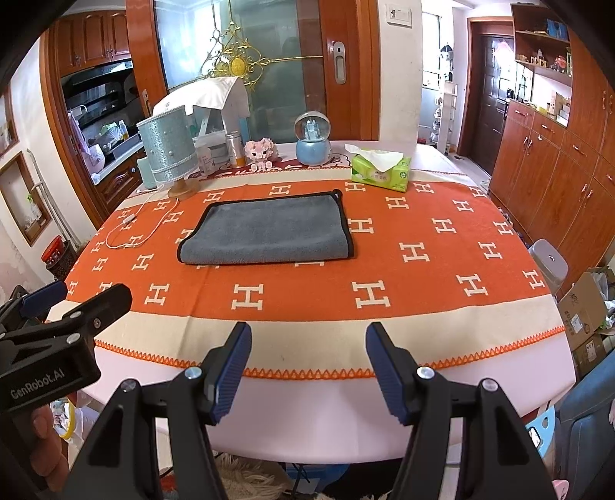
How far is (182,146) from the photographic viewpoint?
18.18 inches

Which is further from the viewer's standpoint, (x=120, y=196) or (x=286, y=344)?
(x=120, y=196)

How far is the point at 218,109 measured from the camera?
0.535 m

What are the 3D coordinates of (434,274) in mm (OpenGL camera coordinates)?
(197, -15, -331)

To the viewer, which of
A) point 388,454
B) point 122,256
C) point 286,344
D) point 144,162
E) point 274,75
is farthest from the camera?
point 274,75

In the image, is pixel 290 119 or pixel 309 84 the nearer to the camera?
pixel 309 84

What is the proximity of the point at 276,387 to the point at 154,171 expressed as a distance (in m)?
0.569

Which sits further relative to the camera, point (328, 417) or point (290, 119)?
point (290, 119)

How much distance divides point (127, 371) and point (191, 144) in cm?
52.7

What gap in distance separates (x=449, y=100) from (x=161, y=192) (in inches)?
125.23

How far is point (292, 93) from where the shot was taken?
2.260 ft

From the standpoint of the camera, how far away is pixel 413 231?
0.400 m

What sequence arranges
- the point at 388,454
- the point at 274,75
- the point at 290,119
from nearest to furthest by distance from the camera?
1. the point at 388,454
2. the point at 274,75
3. the point at 290,119

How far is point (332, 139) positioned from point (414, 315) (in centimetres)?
74.2

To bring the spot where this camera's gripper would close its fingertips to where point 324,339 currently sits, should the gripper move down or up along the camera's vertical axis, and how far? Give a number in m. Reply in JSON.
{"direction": "down", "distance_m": 0.056}

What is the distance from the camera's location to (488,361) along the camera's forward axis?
0.732 ft

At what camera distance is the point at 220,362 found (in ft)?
0.282

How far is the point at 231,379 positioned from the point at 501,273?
44.0 cm

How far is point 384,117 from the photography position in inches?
27.48

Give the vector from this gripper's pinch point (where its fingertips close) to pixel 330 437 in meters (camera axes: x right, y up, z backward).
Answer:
(0.022, -0.146, -0.070)

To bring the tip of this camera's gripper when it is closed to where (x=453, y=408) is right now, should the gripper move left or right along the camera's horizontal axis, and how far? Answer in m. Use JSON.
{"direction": "right", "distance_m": 0.053}

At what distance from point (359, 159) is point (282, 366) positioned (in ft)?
1.467

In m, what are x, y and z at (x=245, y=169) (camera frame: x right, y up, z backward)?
(-0.186, 0.282, -0.641)

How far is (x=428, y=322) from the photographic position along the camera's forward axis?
0.278 m

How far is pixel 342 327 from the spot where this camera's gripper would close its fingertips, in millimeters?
170

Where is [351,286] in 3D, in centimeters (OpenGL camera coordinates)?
(6.2, -3.1, -32.9)

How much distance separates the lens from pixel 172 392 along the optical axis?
6.5 centimetres
